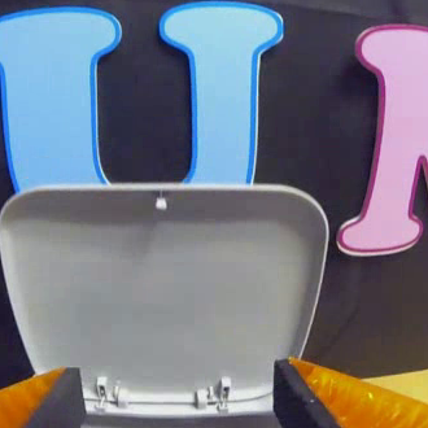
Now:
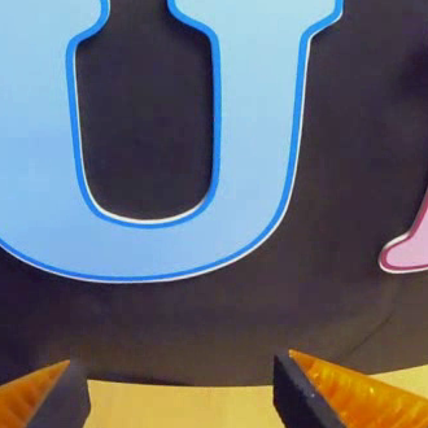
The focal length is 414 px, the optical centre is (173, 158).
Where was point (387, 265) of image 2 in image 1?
[344, 246]
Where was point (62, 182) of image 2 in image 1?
[84, 171]
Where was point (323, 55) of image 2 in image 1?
[272, 67]
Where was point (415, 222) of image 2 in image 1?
[364, 206]
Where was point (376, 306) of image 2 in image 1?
[345, 291]
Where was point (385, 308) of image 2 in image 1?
[354, 293]
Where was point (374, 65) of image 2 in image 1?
[313, 75]
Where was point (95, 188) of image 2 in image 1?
[109, 175]
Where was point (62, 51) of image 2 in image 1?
[88, 63]
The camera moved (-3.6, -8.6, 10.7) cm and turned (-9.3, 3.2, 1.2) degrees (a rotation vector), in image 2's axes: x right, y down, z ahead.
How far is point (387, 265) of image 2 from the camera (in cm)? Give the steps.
Same point in image 1: (344, 246)
Lens distortion: too large to triangulate
Depth: about 38.3 cm
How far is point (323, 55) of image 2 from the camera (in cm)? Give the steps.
Same point in image 1: (272, 67)
Lens distortion: too large to triangulate
Depth: about 29.0 cm
